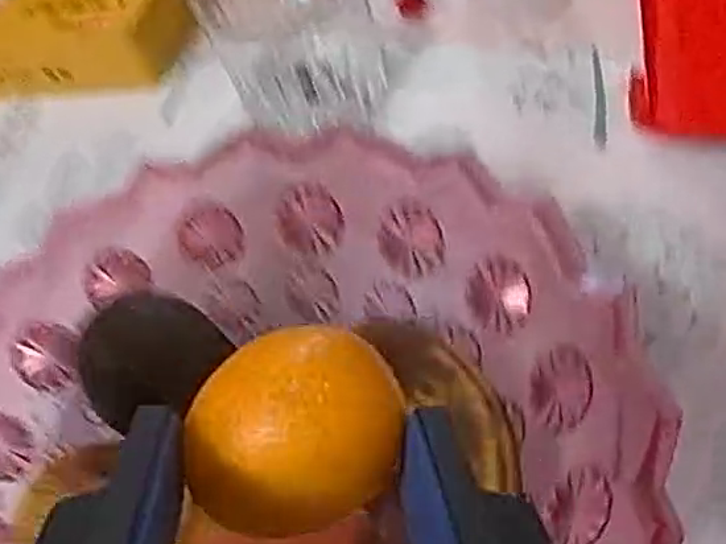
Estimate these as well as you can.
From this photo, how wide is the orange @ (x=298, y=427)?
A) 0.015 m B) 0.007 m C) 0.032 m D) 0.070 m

C

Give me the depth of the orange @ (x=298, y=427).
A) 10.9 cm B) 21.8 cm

A

